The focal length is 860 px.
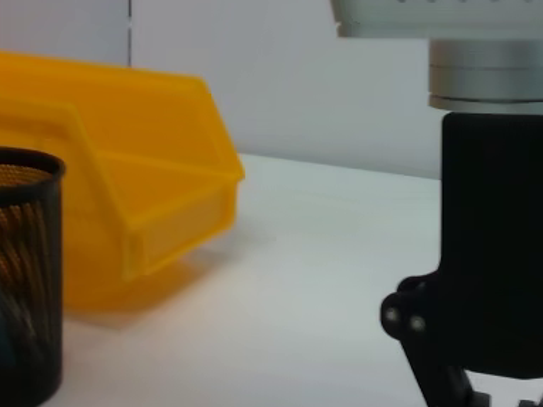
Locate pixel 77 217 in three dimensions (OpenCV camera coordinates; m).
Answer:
(-0.104, 0.007, 0.467)

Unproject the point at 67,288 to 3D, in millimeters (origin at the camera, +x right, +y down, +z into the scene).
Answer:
(-114, 47, 490)

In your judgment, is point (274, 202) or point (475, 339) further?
point (274, 202)

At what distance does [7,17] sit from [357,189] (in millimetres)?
335

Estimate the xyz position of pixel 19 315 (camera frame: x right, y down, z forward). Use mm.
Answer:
(-109, 48, 380)

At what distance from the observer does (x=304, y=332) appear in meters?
0.487

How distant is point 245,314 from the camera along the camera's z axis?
0.506m

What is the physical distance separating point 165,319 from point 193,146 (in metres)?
0.130

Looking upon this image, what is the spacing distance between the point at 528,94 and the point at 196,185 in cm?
33.6

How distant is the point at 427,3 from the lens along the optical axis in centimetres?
23.8

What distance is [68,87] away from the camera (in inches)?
23.78

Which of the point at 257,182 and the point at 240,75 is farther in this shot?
the point at 240,75

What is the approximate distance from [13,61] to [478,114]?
440 mm

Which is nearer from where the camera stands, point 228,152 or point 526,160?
point 526,160

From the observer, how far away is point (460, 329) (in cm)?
29.0

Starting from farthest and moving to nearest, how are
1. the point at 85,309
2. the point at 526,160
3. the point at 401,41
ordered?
the point at 401,41
the point at 85,309
the point at 526,160

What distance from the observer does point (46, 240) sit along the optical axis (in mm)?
380

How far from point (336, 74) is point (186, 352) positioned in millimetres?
467

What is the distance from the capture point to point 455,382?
0.312m

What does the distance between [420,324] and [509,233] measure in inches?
1.80

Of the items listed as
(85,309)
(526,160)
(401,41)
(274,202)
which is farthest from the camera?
(401,41)

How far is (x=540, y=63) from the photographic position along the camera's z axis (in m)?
0.256

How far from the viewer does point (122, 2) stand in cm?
88.9
